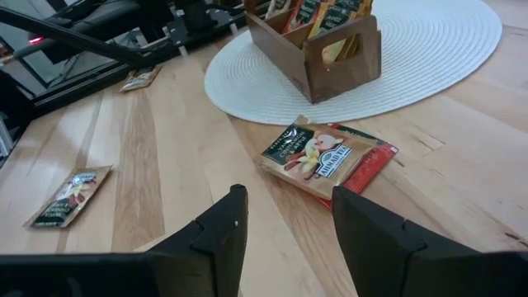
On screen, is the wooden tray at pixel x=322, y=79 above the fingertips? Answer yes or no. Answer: Yes
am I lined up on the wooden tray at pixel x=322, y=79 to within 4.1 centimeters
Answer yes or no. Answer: No
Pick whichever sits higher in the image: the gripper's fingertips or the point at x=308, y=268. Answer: The gripper's fingertips
